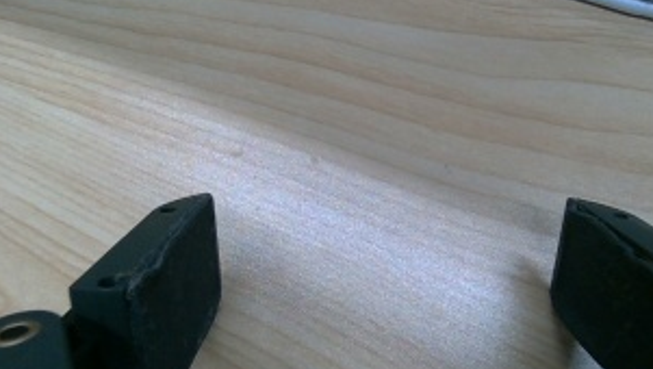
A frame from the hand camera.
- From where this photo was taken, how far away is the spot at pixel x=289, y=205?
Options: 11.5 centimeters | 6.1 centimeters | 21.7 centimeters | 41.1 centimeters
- 11.5 centimeters
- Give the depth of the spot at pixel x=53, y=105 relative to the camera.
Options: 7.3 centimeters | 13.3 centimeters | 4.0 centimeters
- 13.3 centimeters
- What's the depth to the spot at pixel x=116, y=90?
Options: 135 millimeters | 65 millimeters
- 135 millimeters
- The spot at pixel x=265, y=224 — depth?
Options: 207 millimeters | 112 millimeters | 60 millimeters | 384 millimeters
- 112 millimeters
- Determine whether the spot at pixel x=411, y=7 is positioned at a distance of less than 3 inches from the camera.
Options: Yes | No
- No
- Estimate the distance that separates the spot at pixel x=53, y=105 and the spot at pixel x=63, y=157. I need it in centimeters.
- 1.9 centimeters
